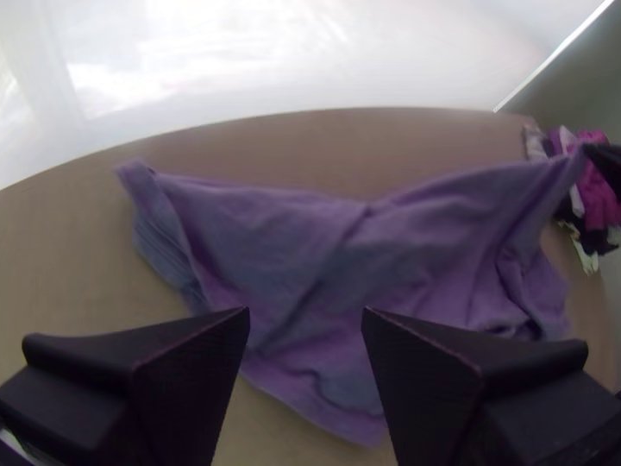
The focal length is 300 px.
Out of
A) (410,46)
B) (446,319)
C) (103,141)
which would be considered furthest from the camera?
(410,46)

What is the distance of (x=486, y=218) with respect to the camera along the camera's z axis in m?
0.287

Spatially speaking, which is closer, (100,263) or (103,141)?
(100,263)

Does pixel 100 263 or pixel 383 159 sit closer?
pixel 100 263

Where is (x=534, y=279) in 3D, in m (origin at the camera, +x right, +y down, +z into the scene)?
(0.291, 0.058, 0.303)

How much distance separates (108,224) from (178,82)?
1.082 ft

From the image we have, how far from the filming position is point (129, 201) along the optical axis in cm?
22.4

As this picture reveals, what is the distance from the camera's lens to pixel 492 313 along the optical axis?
0.265m

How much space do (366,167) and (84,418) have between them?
312mm

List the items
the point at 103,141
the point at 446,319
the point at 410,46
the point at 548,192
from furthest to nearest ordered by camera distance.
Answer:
the point at 410,46 → the point at 103,141 → the point at 548,192 → the point at 446,319

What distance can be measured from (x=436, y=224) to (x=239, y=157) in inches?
7.72

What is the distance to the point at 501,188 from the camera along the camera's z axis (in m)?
0.284

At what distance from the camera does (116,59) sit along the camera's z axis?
318 millimetres

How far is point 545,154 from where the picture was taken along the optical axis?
418 millimetres

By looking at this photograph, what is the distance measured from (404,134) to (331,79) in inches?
11.71

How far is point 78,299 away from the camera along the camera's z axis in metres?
0.184

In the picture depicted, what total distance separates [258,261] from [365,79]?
54.8 cm

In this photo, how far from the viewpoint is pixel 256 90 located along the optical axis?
51.9 centimetres

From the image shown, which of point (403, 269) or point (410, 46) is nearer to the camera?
point (403, 269)

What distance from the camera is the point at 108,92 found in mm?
364

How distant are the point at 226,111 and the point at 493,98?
886 millimetres

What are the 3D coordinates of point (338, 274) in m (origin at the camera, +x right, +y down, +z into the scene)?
(0.021, 0.032, 0.223)

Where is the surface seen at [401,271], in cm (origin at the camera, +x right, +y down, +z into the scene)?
(7.6, 3.2, 23.9)
